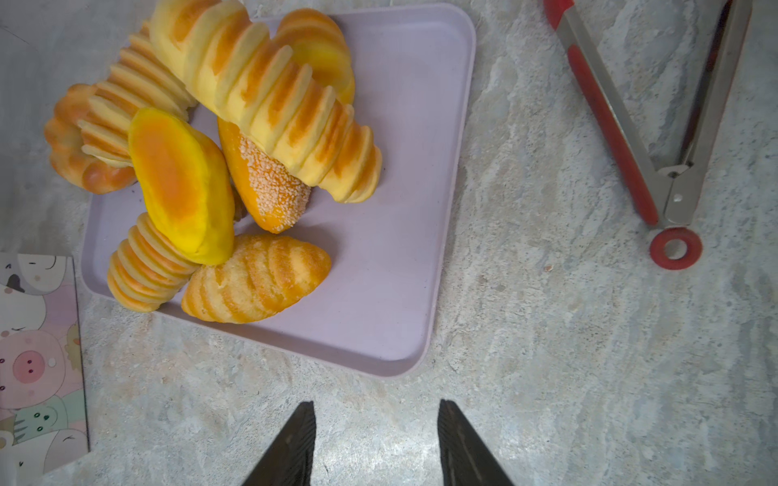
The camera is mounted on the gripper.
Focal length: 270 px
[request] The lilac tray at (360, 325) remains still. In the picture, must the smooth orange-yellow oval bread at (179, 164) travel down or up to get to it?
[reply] down
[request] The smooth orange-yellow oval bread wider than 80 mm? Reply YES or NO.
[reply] NO
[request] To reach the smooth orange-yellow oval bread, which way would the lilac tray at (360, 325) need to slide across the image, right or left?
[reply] left
